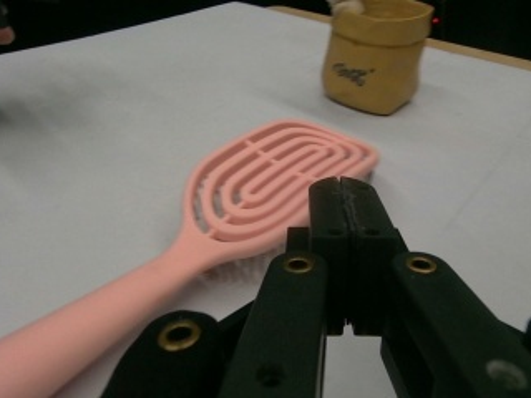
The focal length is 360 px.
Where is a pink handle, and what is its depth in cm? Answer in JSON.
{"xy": [24, 367], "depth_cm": 12.1}
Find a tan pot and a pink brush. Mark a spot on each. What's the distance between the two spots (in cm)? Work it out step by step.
Tan pot: at (377, 37), depth: about 26.4 cm
Pink brush: at (244, 199), depth: about 17.5 cm
Gap across the image: about 14.5 cm
Depth gap = 26.4 - 17.5 = 8.9 cm
Distance = sqrt(gap across the image^2 + depth gap^2) = sqrt(14.5^2 + 8.9^2) = 17.0 cm
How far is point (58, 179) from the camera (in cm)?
23.8
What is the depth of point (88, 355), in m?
0.133
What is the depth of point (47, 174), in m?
0.242
